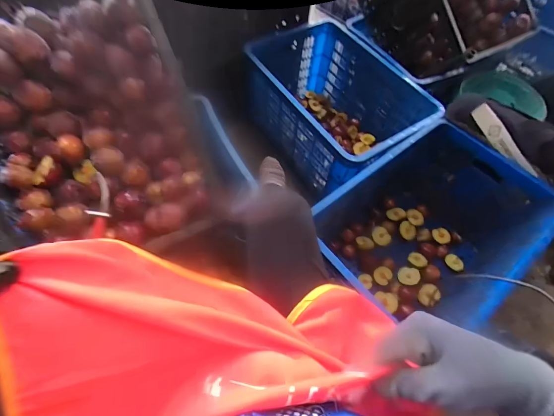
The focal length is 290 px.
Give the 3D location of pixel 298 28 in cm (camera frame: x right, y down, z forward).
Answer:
(7.3, -61.9, 99.0)

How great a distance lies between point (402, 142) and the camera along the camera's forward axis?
2.385ft

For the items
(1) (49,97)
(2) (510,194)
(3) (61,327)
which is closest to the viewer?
(3) (61,327)

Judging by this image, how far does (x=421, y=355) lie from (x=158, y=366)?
23.8 centimetres

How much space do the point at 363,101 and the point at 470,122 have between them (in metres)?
0.408

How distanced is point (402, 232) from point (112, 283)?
2.817ft

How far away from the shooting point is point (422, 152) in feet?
3.118

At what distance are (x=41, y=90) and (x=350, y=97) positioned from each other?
36.91 inches

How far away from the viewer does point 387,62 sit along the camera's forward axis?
0.926 m

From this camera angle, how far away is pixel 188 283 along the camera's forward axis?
38.9 centimetres

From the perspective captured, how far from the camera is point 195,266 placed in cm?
49.3

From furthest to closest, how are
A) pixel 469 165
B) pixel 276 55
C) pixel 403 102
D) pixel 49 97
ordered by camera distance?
pixel 276 55, pixel 403 102, pixel 469 165, pixel 49 97

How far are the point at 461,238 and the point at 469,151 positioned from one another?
0.287m

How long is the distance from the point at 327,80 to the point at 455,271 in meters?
0.827

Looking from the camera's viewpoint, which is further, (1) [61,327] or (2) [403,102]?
(2) [403,102]

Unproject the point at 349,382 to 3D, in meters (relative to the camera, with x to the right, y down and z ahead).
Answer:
(0.062, 0.148, 0.243)

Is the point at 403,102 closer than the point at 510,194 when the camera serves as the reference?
No

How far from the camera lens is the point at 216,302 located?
0.385 meters

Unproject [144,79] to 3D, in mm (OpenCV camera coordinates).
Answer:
(-249, -240, 538)

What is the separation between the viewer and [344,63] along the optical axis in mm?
1056

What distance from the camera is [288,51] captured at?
1034mm

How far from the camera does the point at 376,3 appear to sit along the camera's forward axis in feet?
2.942

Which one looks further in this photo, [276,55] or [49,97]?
[276,55]
